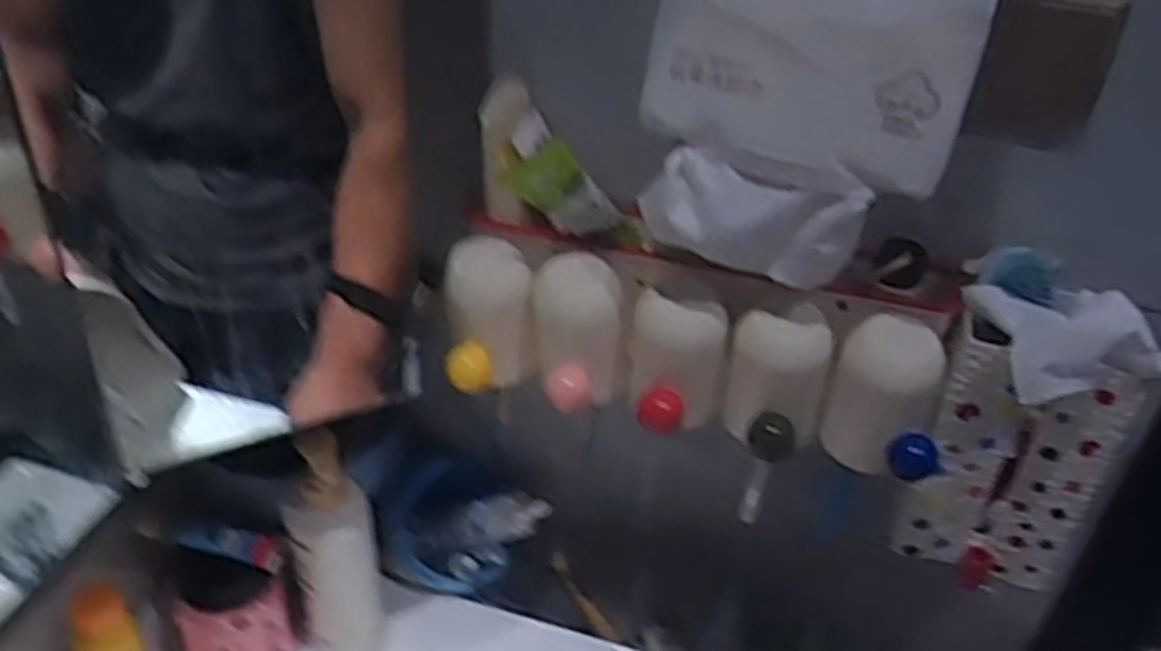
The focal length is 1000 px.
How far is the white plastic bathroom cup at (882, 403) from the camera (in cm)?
69.3
